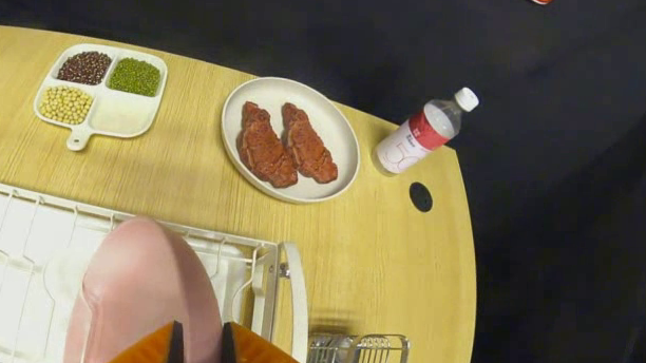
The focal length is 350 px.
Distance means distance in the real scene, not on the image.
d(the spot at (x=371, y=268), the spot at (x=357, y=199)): 10.5 cm
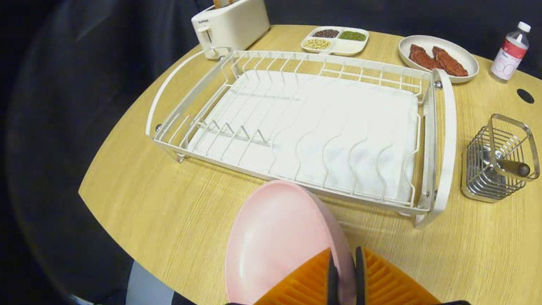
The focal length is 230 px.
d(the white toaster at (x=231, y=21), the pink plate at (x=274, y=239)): 51.9 cm
